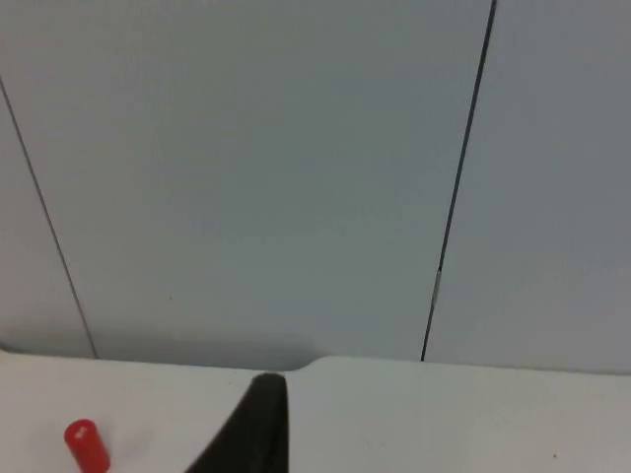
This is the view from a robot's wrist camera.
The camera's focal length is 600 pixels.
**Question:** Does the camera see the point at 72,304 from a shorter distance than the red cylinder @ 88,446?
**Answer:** Nope

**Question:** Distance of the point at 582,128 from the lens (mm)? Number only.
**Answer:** 484

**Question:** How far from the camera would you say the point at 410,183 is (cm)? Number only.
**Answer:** 53.3

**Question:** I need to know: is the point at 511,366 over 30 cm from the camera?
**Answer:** Yep

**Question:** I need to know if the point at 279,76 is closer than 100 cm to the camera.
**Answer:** Yep

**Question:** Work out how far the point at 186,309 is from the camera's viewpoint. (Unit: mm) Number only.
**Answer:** 674

